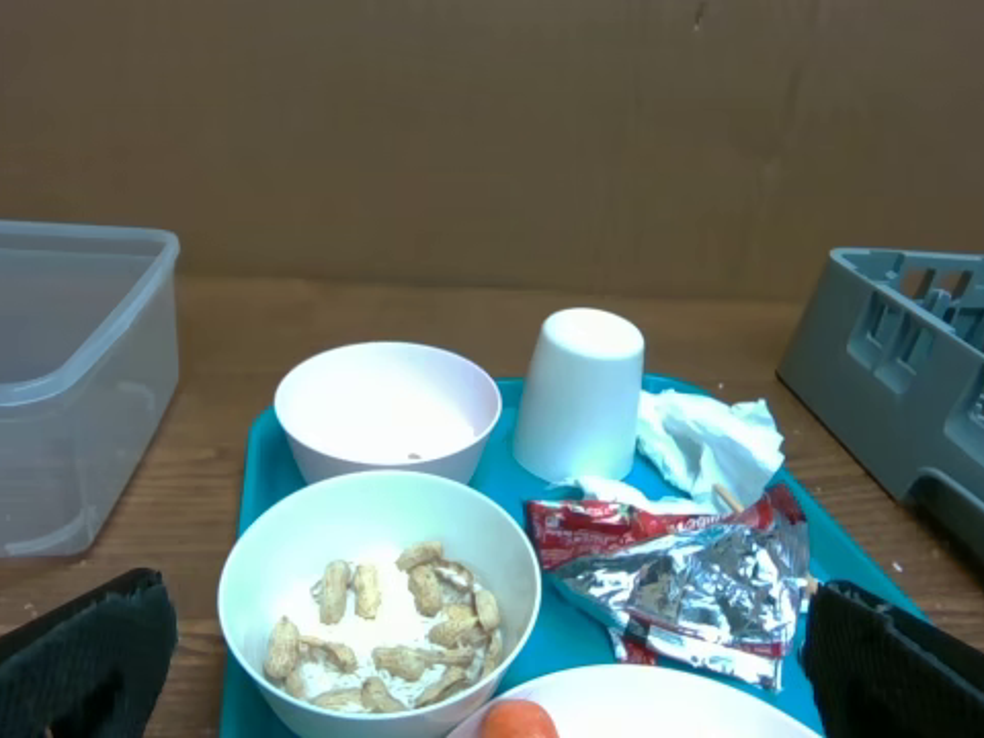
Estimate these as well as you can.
To measure how far the cup is from the gripper, holding the tape's zero end at the cup, which way would the tape run as seen from the camera, right or left?
a: right
b: left
b
If the cup were slid right in the camera's view with the gripper held still, would the two get closer?
a: yes
b: no
b
